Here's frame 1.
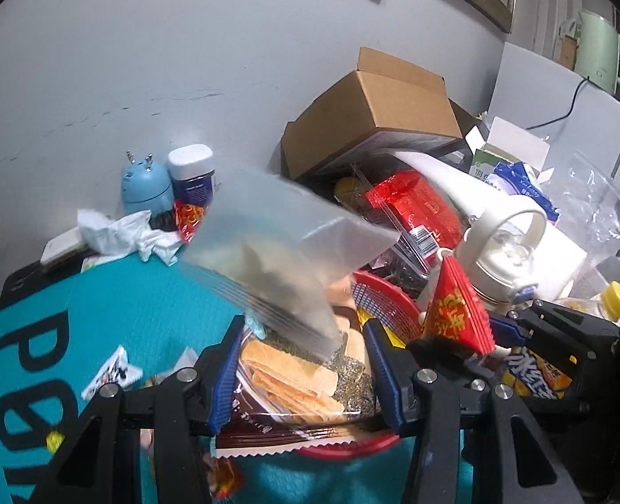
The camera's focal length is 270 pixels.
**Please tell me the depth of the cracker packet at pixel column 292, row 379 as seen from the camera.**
~3.7 inches.

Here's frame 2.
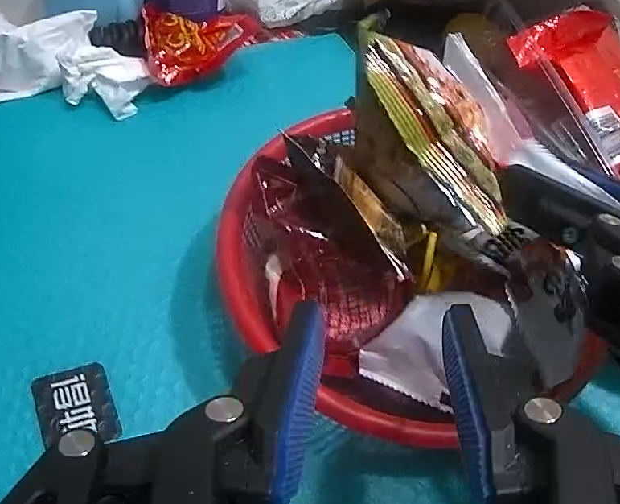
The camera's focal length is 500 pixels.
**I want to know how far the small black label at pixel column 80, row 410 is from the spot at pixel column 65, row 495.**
~6.1 inches.

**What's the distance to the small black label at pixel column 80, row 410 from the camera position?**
~7.8 inches.

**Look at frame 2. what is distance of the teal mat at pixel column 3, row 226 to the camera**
~9.8 inches.

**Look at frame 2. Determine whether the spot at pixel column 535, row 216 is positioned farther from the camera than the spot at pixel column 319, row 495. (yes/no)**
No.

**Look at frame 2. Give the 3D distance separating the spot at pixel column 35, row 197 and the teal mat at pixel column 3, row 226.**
~1.1 inches.

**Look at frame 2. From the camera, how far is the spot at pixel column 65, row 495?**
~2.5 inches.

